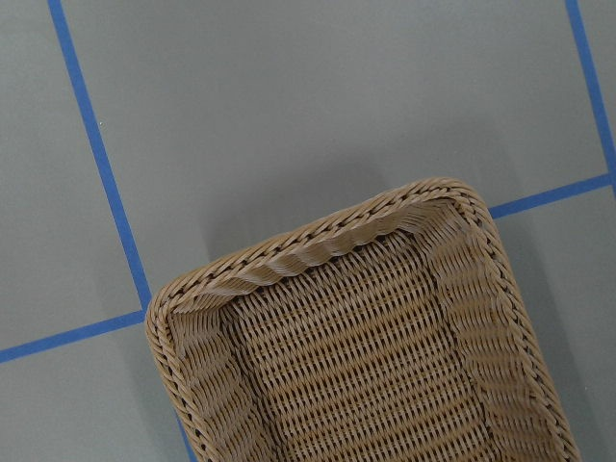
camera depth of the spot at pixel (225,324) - 14 in.
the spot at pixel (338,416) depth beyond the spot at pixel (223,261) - 2 in.
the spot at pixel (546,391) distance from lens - 12 in.
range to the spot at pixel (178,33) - 14 in.
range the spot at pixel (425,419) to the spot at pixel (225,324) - 7 in.
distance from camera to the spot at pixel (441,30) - 14 in.
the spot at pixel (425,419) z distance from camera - 14 in.
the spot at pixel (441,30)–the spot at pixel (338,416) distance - 13 in.
